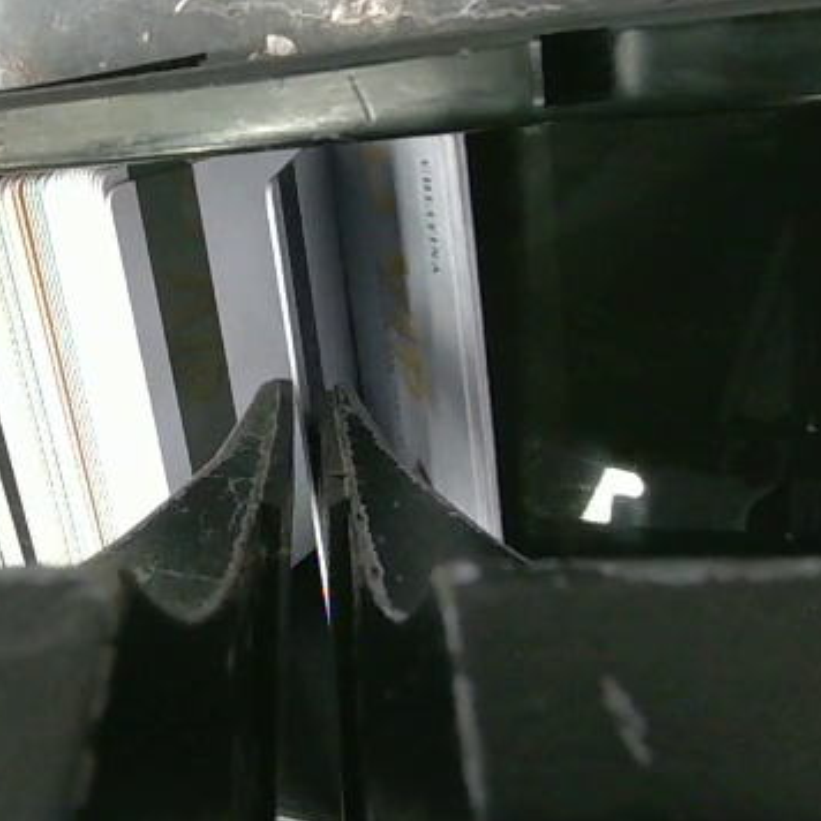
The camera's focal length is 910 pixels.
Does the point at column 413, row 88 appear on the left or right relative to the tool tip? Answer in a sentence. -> For the point at column 413, row 88, it's right.
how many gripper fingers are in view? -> There are two gripper fingers.
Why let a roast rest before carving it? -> Resting lets the juices settle back into the meat, so less runs out when you cut it.
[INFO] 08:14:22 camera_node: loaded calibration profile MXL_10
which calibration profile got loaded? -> The camera node loaded profile MXL_10.
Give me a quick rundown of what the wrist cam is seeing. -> Two dark, scuffed gripper fingers reach in from the bottom, with a thin card between their tips. Behind them is a row of upright cards, mostly white, a couple with gold lettering. A dark, shiny surface fills the right side, and a worn dark rim runs across the top.
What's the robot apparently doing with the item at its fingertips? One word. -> Picking
